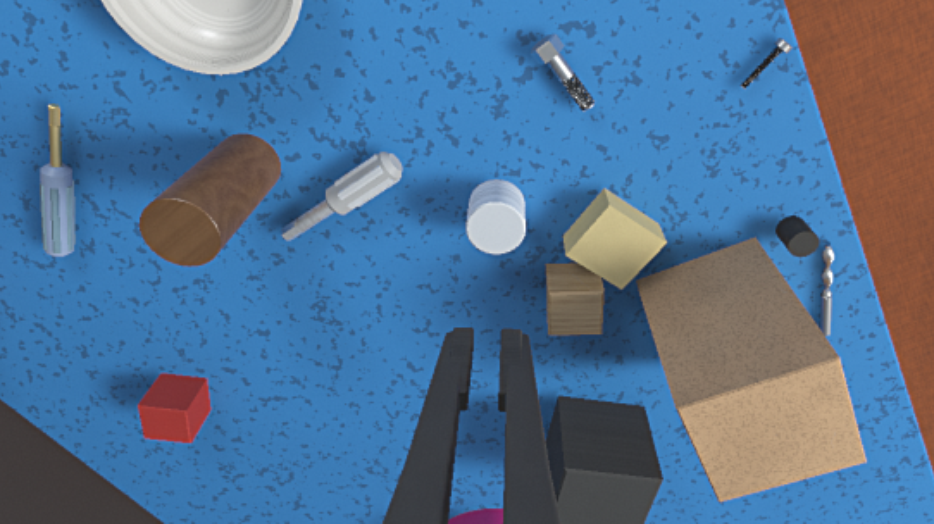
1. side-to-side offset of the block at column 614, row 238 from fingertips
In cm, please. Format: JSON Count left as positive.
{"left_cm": -5.9}
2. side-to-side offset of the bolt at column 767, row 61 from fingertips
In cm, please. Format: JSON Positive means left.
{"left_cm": -12.4}
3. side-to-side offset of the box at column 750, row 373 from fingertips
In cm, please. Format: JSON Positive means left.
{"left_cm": -10.9}
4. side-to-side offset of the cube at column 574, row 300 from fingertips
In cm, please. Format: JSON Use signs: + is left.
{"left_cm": -3.9}
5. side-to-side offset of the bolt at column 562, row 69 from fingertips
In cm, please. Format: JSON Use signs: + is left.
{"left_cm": -3.0}
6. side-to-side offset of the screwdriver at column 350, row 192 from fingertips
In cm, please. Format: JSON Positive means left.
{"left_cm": 7.3}
